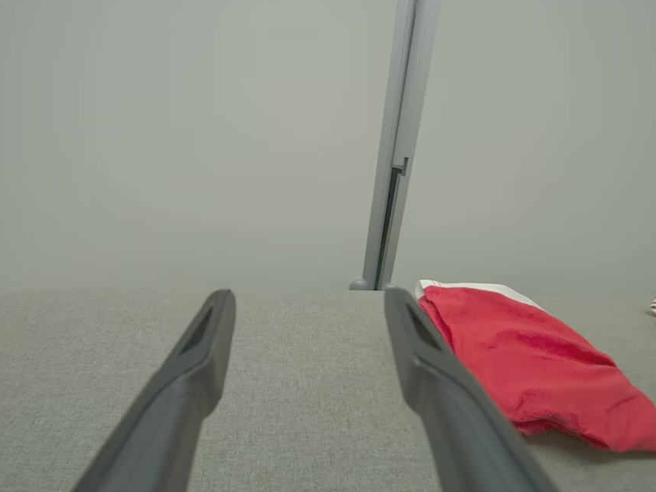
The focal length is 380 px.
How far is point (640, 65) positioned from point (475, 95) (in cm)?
31.1

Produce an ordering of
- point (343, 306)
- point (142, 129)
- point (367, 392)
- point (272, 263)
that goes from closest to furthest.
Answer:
1. point (367, 392)
2. point (343, 306)
3. point (142, 129)
4. point (272, 263)

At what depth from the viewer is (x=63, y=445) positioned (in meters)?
0.231

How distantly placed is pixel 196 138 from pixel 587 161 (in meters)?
0.759

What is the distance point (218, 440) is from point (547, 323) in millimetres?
298

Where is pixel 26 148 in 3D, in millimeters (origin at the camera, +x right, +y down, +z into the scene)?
(-552, -180, 677)

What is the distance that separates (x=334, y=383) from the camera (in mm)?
305

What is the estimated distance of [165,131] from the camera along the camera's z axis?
69.4 cm

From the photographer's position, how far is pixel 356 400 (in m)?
0.288

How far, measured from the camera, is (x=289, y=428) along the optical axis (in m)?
0.258

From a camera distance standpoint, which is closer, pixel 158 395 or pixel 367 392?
pixel 158 395

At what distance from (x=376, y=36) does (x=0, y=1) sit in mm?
620

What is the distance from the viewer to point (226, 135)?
2.319 feet

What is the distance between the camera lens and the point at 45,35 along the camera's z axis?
0.620 metres

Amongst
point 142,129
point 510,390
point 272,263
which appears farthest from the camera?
point 272,263

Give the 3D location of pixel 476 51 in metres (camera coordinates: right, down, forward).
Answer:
(0.259, -0.338, 0.683)

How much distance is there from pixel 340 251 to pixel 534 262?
427 millimetres

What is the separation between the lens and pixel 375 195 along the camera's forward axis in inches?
30.48

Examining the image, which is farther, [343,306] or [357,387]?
[343,306]

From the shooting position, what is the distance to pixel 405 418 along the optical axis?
0.900 ft

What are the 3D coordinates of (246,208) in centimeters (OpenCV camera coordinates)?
(-16.1, -7.5, 75.8)

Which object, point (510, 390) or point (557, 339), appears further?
point (557, 339)

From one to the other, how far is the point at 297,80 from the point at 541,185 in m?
0.520
